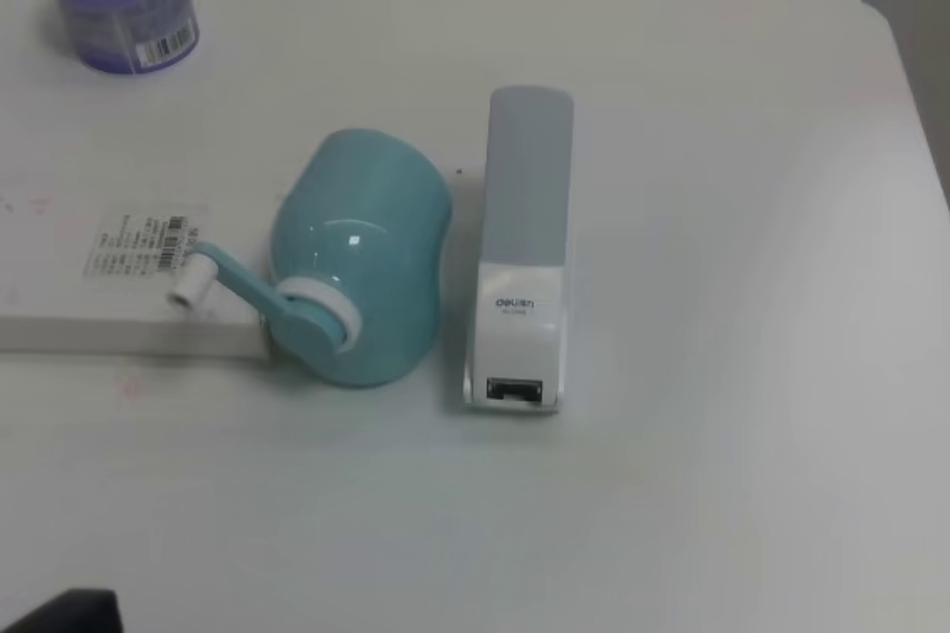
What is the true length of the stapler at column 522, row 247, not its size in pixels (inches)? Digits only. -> 5.6
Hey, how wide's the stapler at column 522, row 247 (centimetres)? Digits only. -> 3.5
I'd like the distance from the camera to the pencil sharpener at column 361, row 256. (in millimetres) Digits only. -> 387
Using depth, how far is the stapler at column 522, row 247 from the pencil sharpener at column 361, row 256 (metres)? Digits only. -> 0.065
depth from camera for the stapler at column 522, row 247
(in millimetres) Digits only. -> 408
